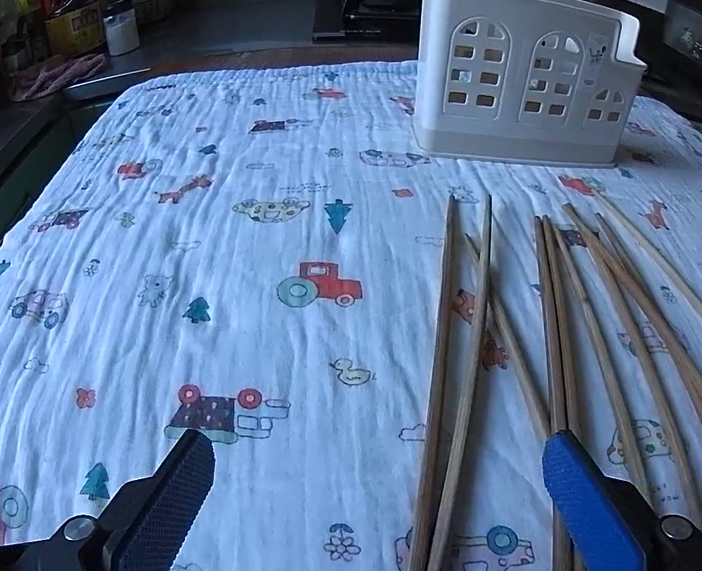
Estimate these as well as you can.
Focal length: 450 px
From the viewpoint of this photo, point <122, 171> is 13.6 inches away.
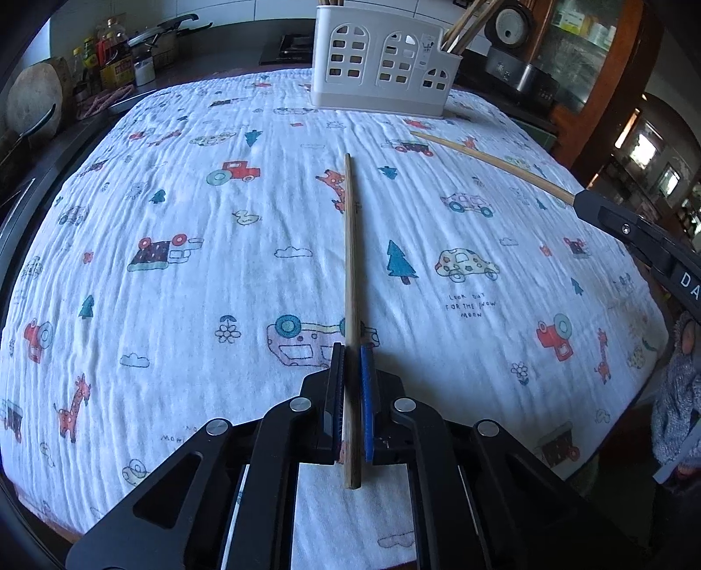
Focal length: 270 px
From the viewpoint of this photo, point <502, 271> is 6.8 inches away.
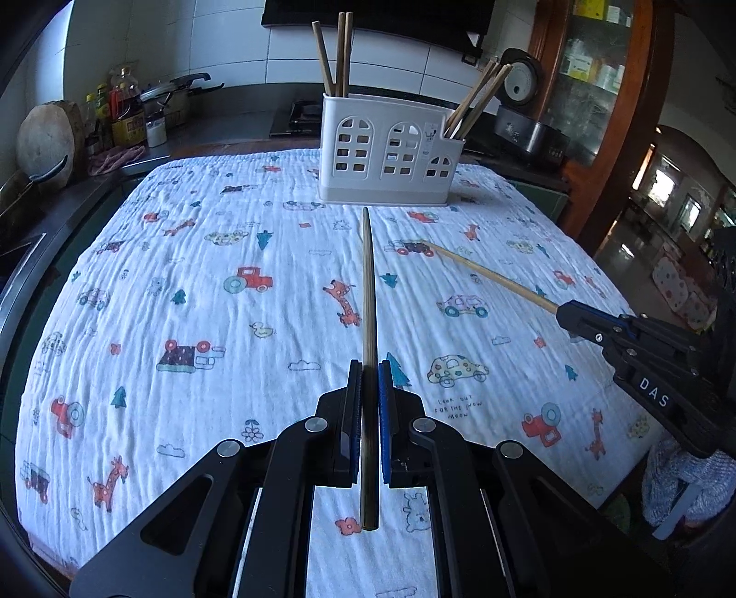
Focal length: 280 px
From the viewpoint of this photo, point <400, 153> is 12.7 inches away.
